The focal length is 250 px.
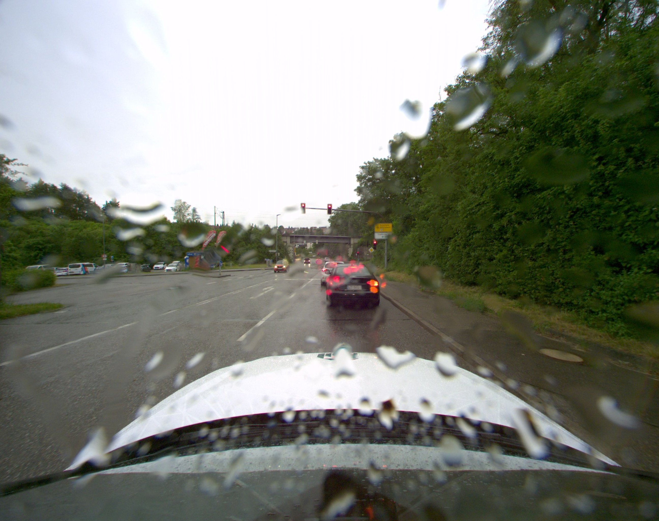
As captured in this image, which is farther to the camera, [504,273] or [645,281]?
[504,273]

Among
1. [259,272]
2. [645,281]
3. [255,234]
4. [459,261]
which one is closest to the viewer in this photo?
[645,281]

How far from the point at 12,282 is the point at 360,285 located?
39.3 ft

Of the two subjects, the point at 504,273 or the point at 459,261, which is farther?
the point at 459,261

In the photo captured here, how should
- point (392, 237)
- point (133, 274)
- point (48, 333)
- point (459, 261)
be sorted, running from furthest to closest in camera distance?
point (133, 274)
point (392, 237)
point (459, 261)
point (48, 333)

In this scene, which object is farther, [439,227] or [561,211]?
[439,227]

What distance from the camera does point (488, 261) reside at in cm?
862

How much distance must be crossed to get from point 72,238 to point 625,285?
87.9 metres

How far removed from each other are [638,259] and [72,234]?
290 feet

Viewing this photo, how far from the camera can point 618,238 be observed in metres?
4.53

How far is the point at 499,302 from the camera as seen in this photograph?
709 centimetres

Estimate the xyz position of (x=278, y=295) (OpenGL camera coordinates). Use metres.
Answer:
(-2.42, -1.55, -10.67)

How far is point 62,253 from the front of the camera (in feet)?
177

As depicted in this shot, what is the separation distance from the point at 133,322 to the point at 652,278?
10.7 metres

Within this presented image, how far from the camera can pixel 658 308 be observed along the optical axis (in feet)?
12.5

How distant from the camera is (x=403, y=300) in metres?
8.58

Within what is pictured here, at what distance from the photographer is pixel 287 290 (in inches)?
480

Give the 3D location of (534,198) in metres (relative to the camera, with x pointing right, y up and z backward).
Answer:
(5.09, 1.51, -6.28)

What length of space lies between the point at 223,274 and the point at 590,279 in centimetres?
2961

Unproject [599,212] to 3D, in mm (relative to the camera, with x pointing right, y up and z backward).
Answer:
(5307, 916, -4934)

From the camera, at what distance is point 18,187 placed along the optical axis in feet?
26.2

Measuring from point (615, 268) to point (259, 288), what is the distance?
12.8m

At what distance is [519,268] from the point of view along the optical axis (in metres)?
6.96
